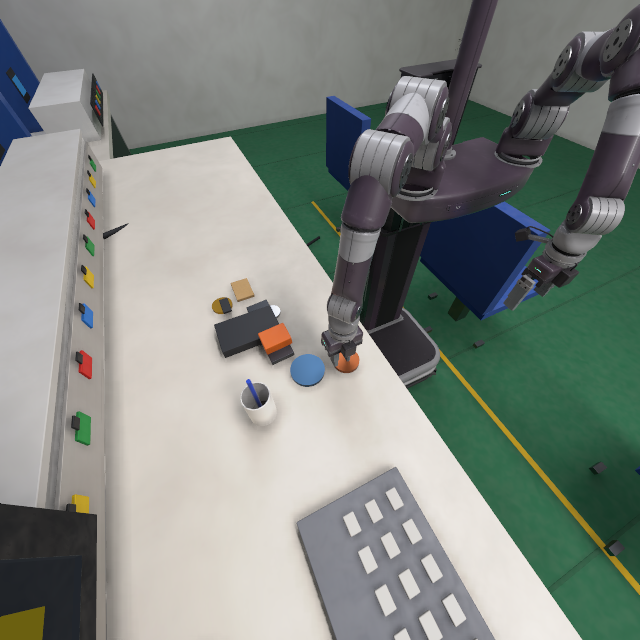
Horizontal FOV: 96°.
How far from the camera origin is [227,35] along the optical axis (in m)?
3.341

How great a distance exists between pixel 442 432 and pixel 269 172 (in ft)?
10.259

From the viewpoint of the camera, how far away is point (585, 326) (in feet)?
6.271

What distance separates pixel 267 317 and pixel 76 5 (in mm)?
4159

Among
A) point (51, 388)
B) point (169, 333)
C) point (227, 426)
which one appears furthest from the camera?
point (169, 333)

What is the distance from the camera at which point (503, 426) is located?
1518 millimetres

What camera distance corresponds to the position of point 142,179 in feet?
4.894

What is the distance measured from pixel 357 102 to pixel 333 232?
3278 millimetres

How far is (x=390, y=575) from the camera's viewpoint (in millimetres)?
526

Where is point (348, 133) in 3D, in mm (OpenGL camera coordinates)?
(182, 1191, -1833)

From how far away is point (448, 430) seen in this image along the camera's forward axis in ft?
4.973

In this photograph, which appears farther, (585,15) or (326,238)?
(585,15)

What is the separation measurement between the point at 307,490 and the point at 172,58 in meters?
4.597

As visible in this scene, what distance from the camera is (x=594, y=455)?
143.3cm

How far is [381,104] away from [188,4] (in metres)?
2.856

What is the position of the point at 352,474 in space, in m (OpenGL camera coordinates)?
(0.073, -0.348, -0.647)

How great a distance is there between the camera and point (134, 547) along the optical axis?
57.4 centimetres

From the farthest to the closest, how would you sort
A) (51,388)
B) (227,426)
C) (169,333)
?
1. (169,333)
2. (227,426)
3. (51,388)

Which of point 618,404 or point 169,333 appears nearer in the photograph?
point 169,333

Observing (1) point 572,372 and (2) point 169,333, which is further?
(1) point 572,372

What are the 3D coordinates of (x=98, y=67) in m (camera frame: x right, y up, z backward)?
(-2.388, 2.723, -3.096)

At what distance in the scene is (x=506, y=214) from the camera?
1.069 m

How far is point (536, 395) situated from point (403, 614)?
5.139ft
